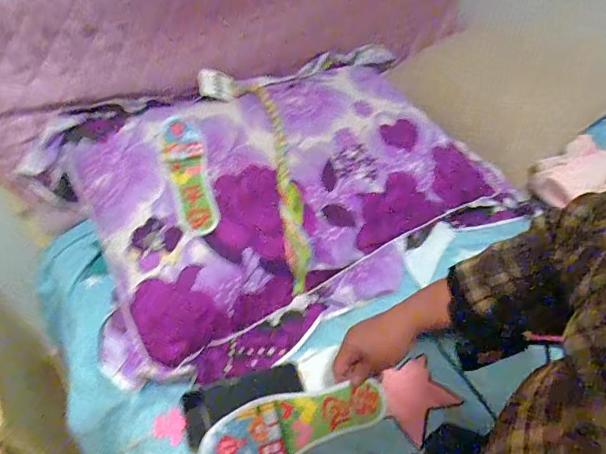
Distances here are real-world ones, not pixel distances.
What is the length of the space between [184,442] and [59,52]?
1.953 ft

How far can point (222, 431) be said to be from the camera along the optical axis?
1.372 ft

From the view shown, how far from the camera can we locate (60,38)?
0.62 meters

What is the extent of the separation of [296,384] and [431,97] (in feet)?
3.00

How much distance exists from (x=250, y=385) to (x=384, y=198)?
0.37 metres

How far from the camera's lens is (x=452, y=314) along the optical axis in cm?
41.4

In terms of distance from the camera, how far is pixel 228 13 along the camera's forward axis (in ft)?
2.55

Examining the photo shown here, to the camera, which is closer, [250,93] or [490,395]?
[490,395]

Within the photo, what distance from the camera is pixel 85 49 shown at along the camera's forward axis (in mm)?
644

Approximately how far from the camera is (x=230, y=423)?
0.43m

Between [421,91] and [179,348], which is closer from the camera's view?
[179,348]

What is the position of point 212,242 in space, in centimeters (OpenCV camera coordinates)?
(-13.1, 2.2, 58.6)

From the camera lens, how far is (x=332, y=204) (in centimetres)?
66.4

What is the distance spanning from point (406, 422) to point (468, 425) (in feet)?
0.25

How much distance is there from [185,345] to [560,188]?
2.318ft

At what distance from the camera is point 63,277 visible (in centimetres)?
68.4

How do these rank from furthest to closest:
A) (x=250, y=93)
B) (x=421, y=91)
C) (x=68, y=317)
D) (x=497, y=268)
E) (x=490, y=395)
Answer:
(x=421, y=91), (x=250, y=93), (x=68, y=317), (x=490, y=395), (x=497, y=268)

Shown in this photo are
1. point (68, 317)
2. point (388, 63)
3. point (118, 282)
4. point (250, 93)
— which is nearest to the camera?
point (118, 282)

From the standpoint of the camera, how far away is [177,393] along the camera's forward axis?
1.752ft

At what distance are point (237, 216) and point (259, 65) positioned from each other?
16.88 inches

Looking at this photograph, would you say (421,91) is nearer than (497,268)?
No

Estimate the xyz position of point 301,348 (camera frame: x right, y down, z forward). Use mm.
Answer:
(-3, 177, 587)

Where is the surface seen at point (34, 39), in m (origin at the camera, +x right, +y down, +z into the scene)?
(-0.397, -0.278, 0.601)
